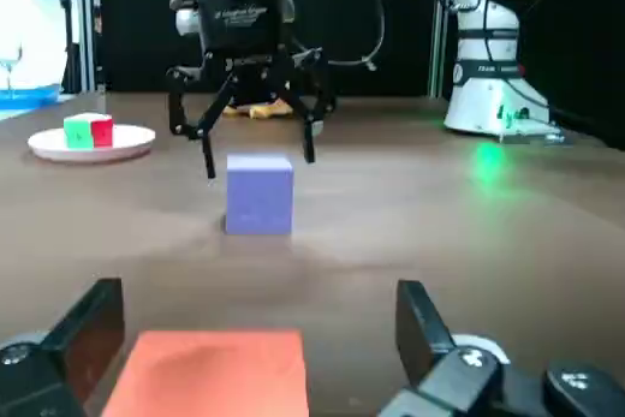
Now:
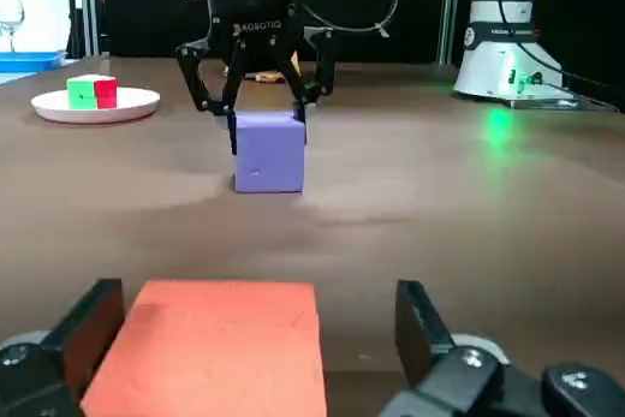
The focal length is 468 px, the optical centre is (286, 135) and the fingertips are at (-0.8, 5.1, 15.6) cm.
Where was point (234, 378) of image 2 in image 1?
out of view
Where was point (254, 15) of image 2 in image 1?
[245, 49]
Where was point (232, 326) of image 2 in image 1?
[222, 371]
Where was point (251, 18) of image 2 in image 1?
[243, 53]
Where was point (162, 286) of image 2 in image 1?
[156, 336]
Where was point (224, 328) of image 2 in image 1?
[214, 374]
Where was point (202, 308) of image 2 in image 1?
[194, 354]
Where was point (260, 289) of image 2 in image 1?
[248, 337]
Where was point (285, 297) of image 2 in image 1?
[272, 345]
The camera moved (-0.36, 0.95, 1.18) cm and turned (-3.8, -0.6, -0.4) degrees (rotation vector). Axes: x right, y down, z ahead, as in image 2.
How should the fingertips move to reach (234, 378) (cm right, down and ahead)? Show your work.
Same point in image 1: out of view, so can't triangulate
Depth ~ 12.3 cm
Right of the camera = (x - centre x) * depth / focal length = (234 - 286) * 12.3 / 468 = -1.4 cm
Down from the camera = (y - centre y) * depth / focal length = (378 - 135) * 12.3 / 468 = 6.4 cm
From the fingertips = (right, down, depth) - fingertips = (-1.4, 6.4, 12.3) - (-0.8, 5.1, 15.6) = (-0.6, 1.3, -3.3) cm
If I closed now, would that point be between the fingertips? maybe
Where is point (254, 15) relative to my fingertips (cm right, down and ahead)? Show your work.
Same point in image 1: (245, 49)
Lens distortion: small
Without the rotation = (245, 49) rotated by (3.8, 0.6, 0.4) degrees = (250, 16)
Parallax in x = 250 - 254 = -4 px, too small to triangulate
Depth ~ 37.7 cm
Right of the camera = (x - centre x) * depth / focal length = (254 - 286) * 37.7 / 468 = -2.6 cm
Down from the camera = (y - centre y) * depth / focal length = (15 - 135) * 37.7 / 468 = -9.7 cm
From the fingertips = (right, down, depth) - fingertips = (-2.6, -9.7, 37.7) - (-0.8, 5.1, 15.6) = (-1.8, -14.8, 22.1) cm
If I closed now, would that point be between the fingertips? no
